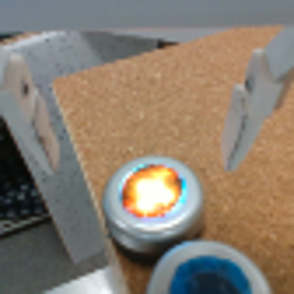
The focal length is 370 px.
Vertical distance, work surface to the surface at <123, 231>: 3.2 cm
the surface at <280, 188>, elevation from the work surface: 0.0 cm
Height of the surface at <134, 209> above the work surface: 3.9 cm
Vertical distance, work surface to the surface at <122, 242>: 2.0 cm
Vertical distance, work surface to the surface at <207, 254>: 3.8 cm
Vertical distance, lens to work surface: 23.5 cm
